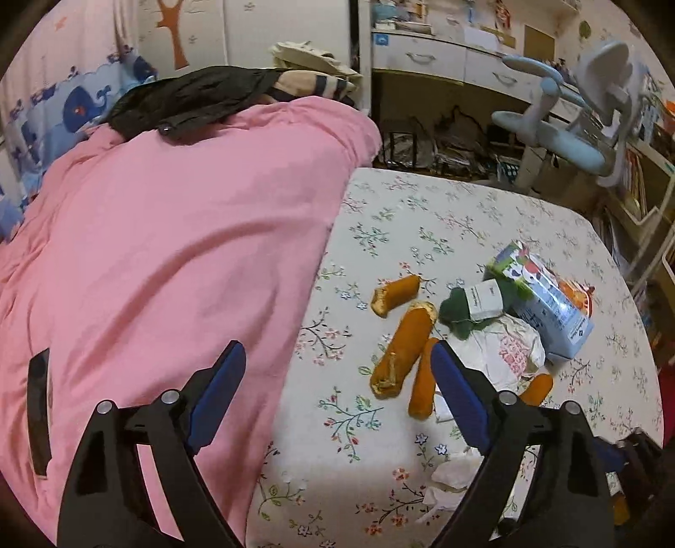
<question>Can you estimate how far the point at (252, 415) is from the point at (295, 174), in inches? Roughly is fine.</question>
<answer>Just about 12 in.</answer>
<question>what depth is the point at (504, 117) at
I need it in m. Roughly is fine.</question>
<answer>Its depth is about 0.56 m.</answer>
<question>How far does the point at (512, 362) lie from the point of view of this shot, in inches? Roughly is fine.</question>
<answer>Depth: 6 in.</answer>
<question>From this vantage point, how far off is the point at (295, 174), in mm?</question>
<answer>Close to 339 mm.</answer>
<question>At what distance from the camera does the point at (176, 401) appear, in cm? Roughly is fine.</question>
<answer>About 6 cm from the camera.</answer>
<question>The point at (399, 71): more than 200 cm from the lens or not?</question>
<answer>No</answer>
